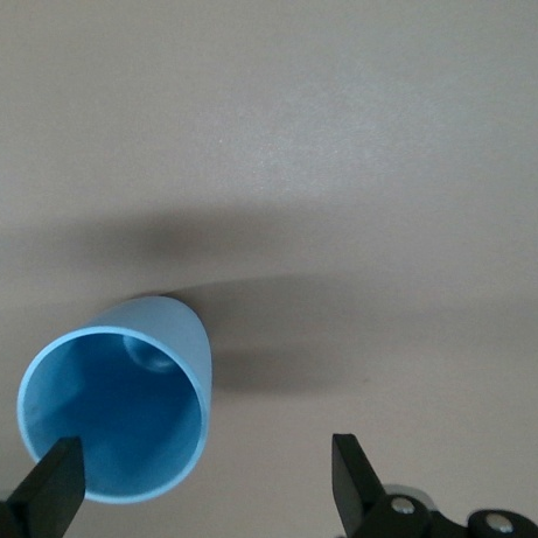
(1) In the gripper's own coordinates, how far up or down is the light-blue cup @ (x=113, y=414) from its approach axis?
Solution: 2.3 centimeters down
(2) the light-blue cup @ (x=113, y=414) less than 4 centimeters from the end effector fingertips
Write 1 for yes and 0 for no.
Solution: 0
